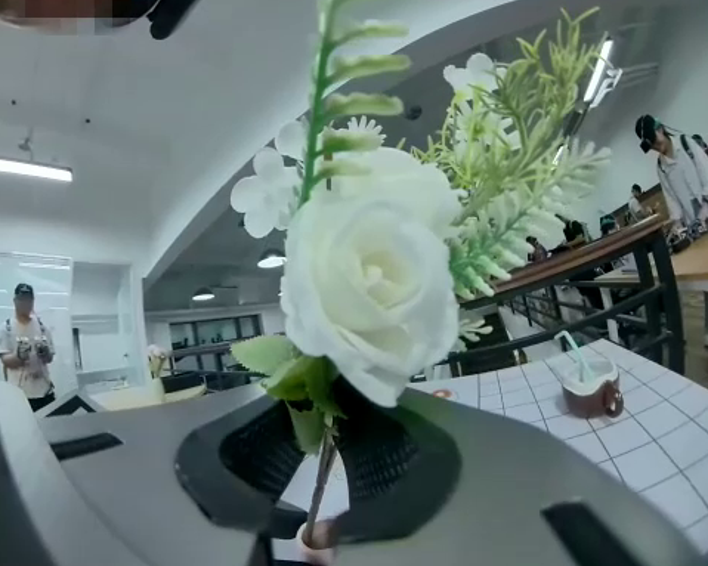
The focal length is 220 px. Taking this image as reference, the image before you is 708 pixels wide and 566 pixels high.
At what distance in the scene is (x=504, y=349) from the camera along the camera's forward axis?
2.328 ft

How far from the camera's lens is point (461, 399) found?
1.587ft

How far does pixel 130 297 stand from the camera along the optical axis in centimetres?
223.1

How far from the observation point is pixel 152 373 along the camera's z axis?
85.0 centimetres

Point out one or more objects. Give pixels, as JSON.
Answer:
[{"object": "stem", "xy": [317, 491]}, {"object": "person", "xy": [27, 342]}]

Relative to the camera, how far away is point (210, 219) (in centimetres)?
175.6

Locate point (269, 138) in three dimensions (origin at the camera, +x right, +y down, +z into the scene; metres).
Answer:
(-0.516, -0.906, 1.159)

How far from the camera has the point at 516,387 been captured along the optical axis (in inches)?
17.25

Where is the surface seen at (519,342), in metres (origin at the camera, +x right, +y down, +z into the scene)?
(0.573, 0.213, 0.691)

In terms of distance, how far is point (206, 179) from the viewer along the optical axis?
1548mm

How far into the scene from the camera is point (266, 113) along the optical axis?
1183 millimetres
